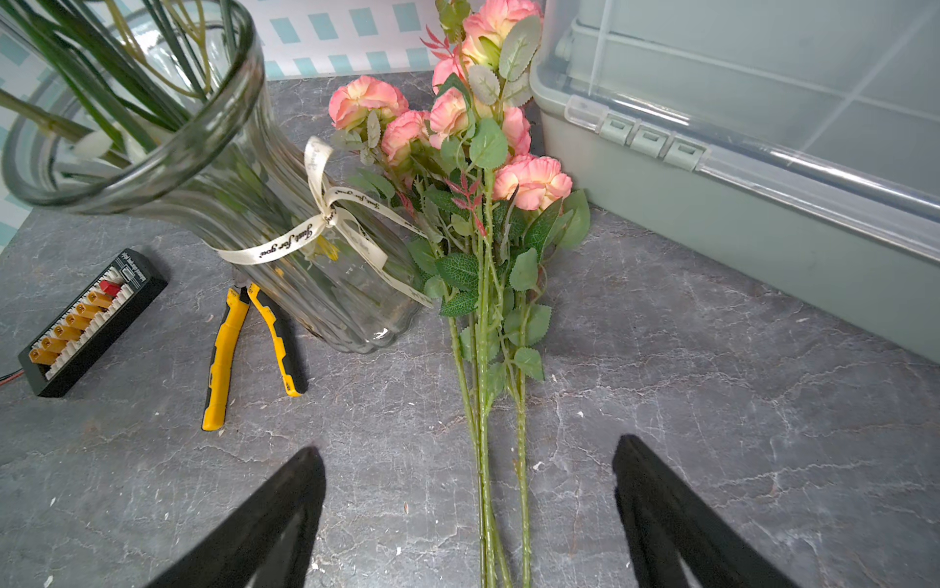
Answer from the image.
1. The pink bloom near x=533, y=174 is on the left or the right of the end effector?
right
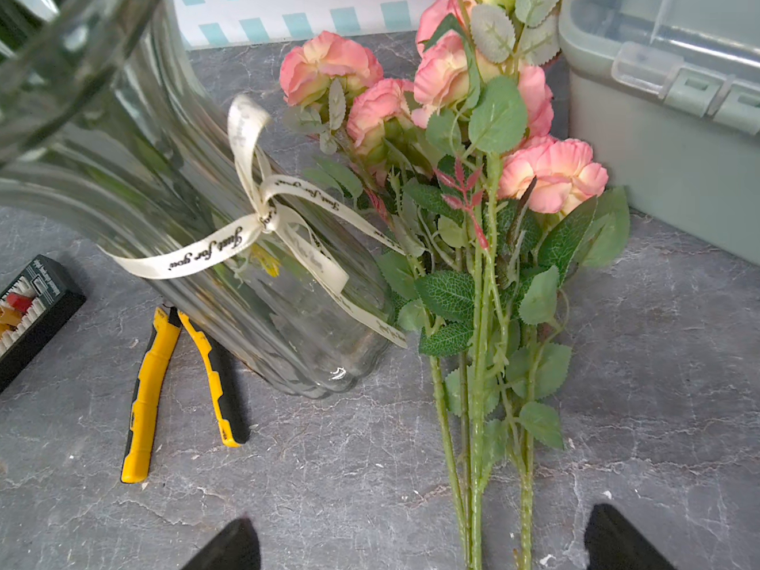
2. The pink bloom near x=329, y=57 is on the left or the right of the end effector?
left
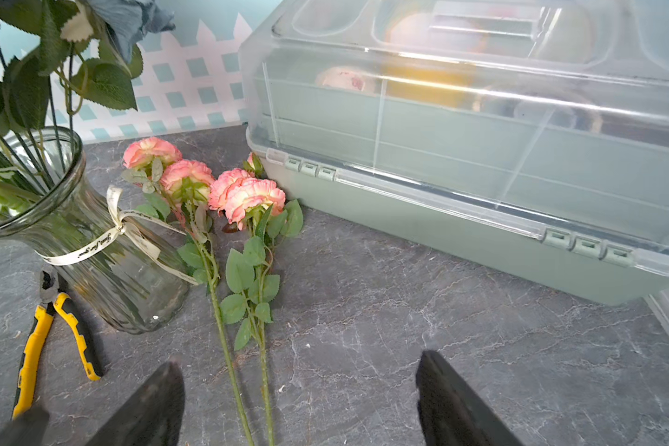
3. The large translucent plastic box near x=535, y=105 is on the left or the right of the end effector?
right
